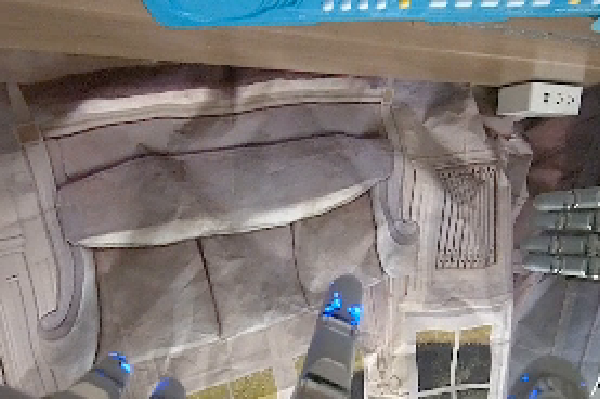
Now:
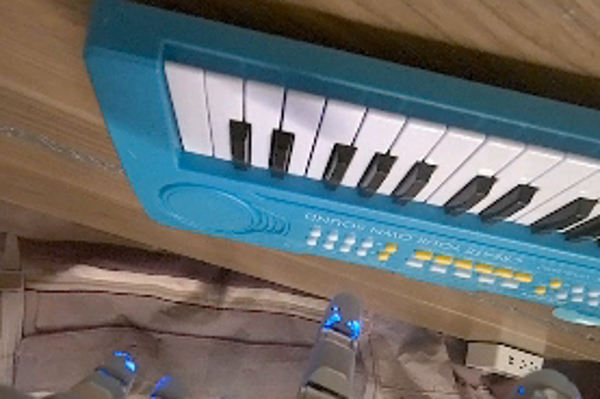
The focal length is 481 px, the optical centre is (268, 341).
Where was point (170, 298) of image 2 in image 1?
[182, 115]
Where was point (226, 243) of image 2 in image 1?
[229, 36]
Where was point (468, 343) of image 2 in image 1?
[499, 89]
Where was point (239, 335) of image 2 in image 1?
[258, 137]
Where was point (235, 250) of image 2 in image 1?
[237, 42]
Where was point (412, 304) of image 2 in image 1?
[435, 57]
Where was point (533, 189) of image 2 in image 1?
out of view
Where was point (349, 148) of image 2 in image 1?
out of view
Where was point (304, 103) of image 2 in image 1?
out of view
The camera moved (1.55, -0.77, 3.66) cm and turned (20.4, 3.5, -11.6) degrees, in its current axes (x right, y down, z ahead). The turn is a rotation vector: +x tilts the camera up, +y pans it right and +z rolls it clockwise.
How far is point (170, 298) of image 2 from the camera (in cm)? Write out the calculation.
In image 1: (182, 115)
Lens distortion: small, but non-square pixels can throw off triangulation
Estimated depth ≈ 71.0 cm
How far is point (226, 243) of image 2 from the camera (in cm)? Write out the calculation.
In image 1: (229, 36)
Lens distortion: small, but non-square pixels can throw off triangulation
Estimated depth ≈ 57.9 cm
